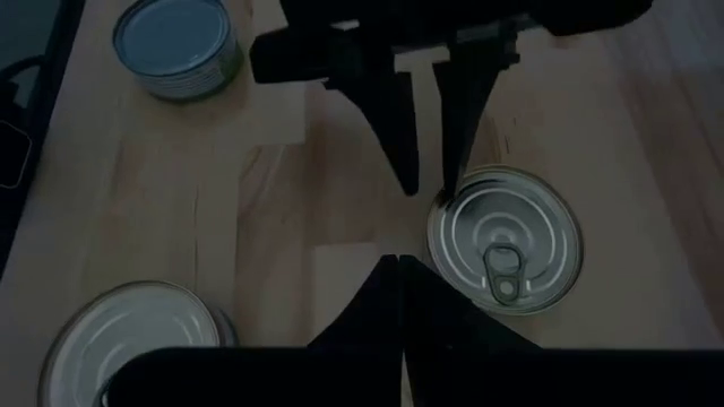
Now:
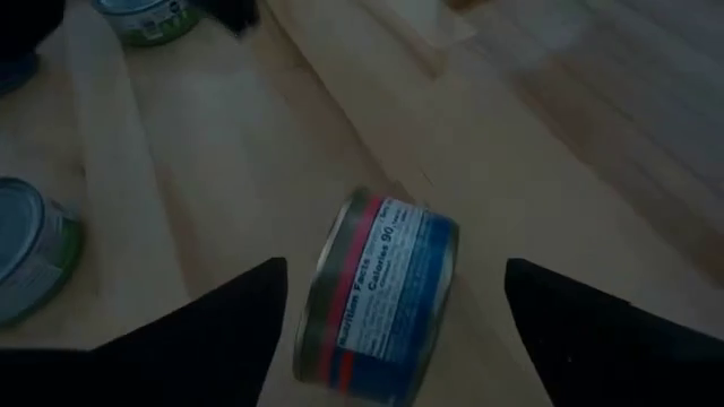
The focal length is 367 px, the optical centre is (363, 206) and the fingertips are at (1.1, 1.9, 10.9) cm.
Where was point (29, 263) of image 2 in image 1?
[211, 64]
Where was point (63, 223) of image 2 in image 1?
[235, 45]
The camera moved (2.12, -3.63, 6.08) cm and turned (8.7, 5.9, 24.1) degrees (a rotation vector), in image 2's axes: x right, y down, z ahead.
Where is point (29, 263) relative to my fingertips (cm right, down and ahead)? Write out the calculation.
In image 1: (211, 64)
Lens distortion: small
With the camera's turn undone = (211, 64) rotated by (-8.7, -5.9, -24.1) degrees = (136, 200)
Parallax in x = 136 - 29 = 107 px
Pixels from centre = 136 - 363 = -227 px
Depth = (focal length · move right - pixels from centre · move ahead) / parallax = (367 · 2.12 - (-227) · 6.08) / 107 = (778.04 - (-1380.16)) / 107 = 2158.2 / 107 = 20.2 cm
Right of the camera ≈ -18.7 cm
Down from the camera ≈ 3.2 cm
Offset = (right, down, depth) - fingertips = (-18.7, 3.2, 20.2) - (1.1, 1.9, 10.9) = (-19.8, 1.3, 9.3) cm
If I closed now, would that point be between the fingertips? no
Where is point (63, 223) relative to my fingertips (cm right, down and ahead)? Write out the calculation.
In image 1: (235, 45)
Lens distortion: small
With the camera's turn undone = (235, 45) rotated by (-8.7, -5.9, -24.1) degrees = (154, 173)
Parallax in x = 154 - 63 = 91 px
Pixels from centre = 154 - 363 = -209 px
Depth = (focal length · move right - pixels from centre · move ahead) / parallax = (367 · 2.12 - (-209) · 6.08) / 91 = (778.04 - (-1270.72)) / 91 = 2048.76 / 91 = 22.5 cm
Right of the camera ≈ -18.7 cm
Down from the camera ≈ 1.1 cm
Offset = (right, down, depth) - fingertips = (-18.7, 1.1, 22.5) - (1.1, 1.9, 10.9) = (-19.8, -0.8, 11.6) cm
If I closed now, would that point be between the fingertips? no
